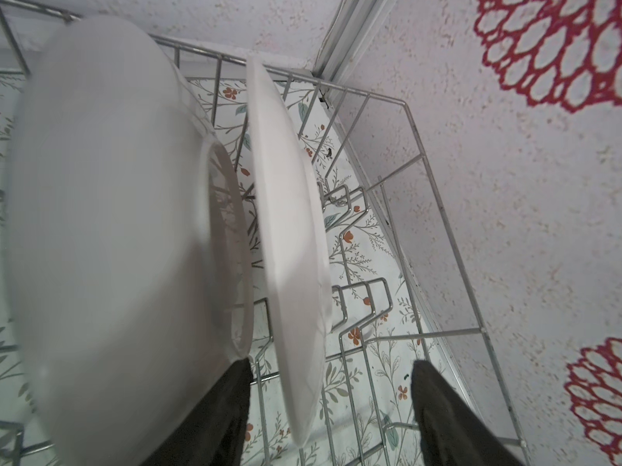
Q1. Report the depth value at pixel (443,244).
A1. approximately 35.3 cm

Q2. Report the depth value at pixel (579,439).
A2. approximately 27.4 cm

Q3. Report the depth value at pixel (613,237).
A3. approximately 21.1 cm

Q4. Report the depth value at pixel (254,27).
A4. approximately 33.4 cm

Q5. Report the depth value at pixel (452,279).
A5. approximately 35.7 cm

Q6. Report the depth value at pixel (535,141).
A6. approximately 23.9 cm

